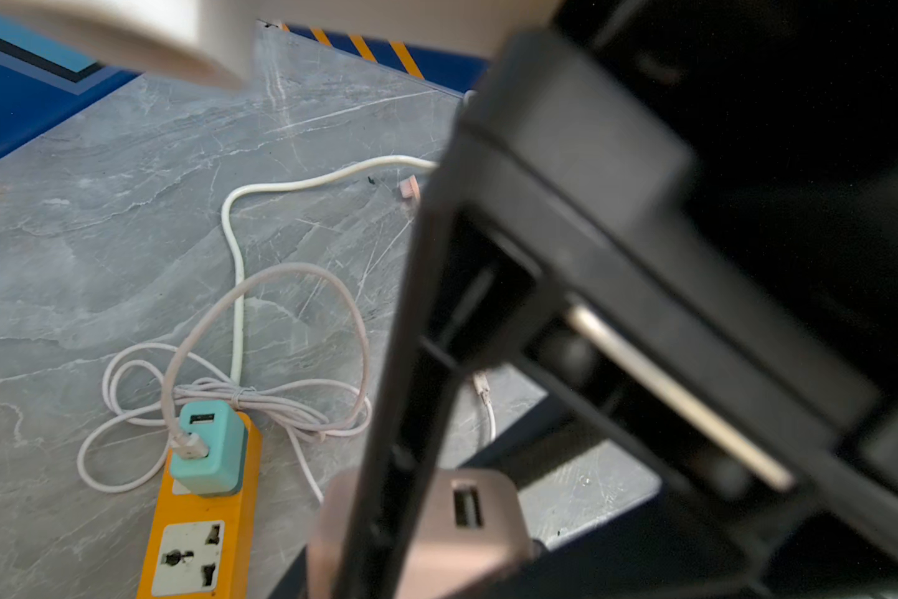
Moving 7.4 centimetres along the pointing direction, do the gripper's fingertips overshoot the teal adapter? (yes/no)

no

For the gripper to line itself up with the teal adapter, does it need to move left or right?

left

